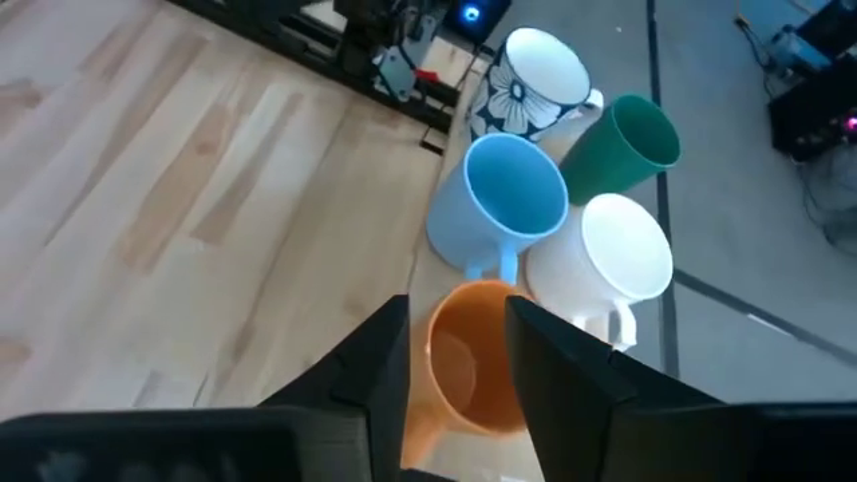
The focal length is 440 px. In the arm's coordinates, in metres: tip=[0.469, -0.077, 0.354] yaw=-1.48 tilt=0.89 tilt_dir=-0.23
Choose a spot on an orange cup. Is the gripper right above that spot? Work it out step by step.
Orange cup: at (461, 362)
Where the gripper would land: (297, 420)
Offset right in the picture: about 0.089 m
Offset up in the picture: about 0.030 m
Picture right, in the arm's axes = (cos(yaw), sin(yaw)) = (cos(-1.48), sin(-1.48)) = (0.091, -0.996)
Picture up, in the arm's axes = (-sin(yaw), cos(yaw)) = (0.996, 0.091)
Move = offset right * picture right + offset up * picture up = 0.089 * (0.091, -0.996) + 0.030 * (0.996, 0.091) = (0.038, -0.086) m
New position = tip + move = (0.469, -0.077) + (0.038, -0.086) = (0.507, -0.163) m
Length of the move = sqrt(0.038^2 + (-0.086)^2) = 0.094 m
Lined up (within 0.02 m)? 0.094 >= 0.02, so no
